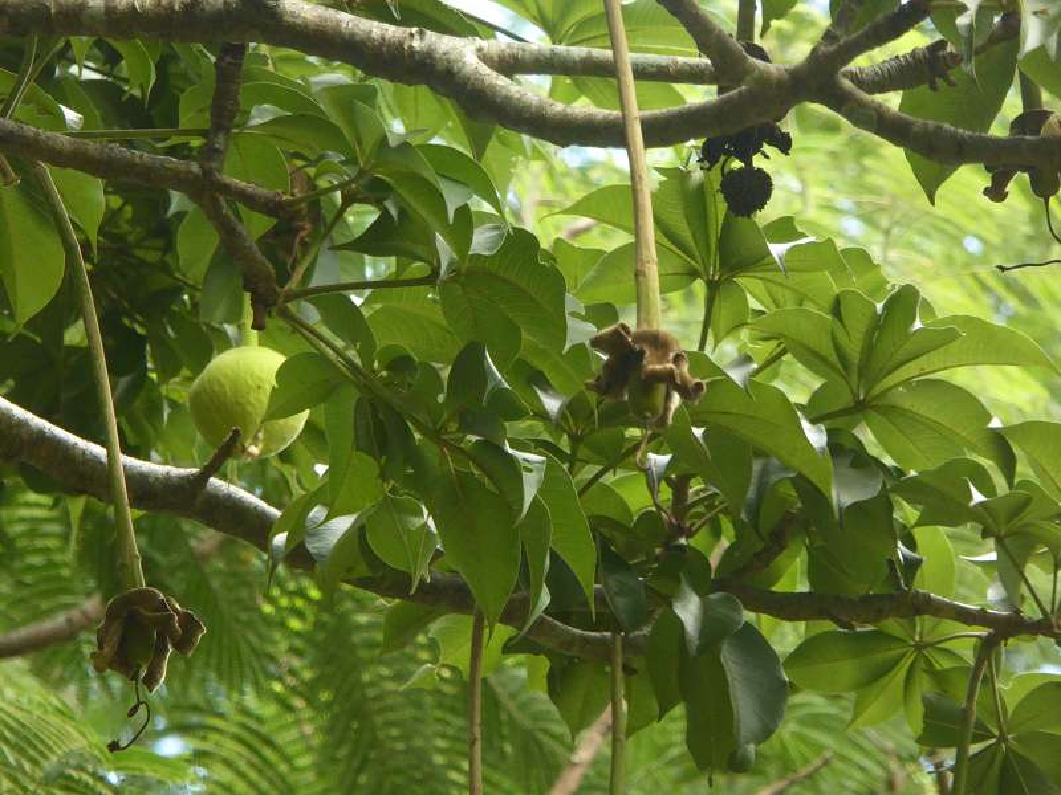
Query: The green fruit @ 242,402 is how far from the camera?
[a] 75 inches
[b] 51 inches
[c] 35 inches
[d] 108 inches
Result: [b]
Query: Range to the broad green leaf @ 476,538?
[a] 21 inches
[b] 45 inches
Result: [b]
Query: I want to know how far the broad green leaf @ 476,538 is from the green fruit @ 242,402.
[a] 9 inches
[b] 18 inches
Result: [a]
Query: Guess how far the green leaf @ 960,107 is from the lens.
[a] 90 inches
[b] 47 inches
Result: [b]
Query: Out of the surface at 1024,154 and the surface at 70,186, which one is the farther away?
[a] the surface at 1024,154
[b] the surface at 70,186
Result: [b]
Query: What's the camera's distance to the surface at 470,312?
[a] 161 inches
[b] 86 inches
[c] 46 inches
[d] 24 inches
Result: [c]
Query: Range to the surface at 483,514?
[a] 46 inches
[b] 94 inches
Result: [a]
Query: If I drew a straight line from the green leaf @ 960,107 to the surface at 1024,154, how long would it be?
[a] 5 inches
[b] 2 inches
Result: [a]
